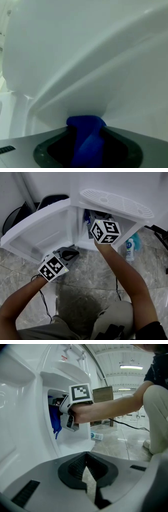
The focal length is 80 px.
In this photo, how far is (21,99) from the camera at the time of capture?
8.9 cm

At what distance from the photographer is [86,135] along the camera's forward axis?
0.08 metres

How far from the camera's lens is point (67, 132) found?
0.240ft

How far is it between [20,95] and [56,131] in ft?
0.25

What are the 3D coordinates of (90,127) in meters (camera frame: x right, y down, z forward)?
(0.007, 0.054, 0.084)

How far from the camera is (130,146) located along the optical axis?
40 mm

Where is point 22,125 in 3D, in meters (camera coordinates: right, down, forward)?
(-0.077, 0.050, 0.070)

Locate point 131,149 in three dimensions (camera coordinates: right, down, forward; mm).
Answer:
(34, 46, 37)

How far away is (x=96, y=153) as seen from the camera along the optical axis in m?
0.06

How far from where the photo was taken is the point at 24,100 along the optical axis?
91mm

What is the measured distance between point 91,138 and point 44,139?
1.95 inches

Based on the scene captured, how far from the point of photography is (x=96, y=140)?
0.07 metres

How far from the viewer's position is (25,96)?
0.09 m

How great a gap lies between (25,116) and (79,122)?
7.3 cm

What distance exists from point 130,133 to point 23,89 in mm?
142

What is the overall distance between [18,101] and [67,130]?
0.08 m

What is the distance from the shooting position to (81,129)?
8.6 cm
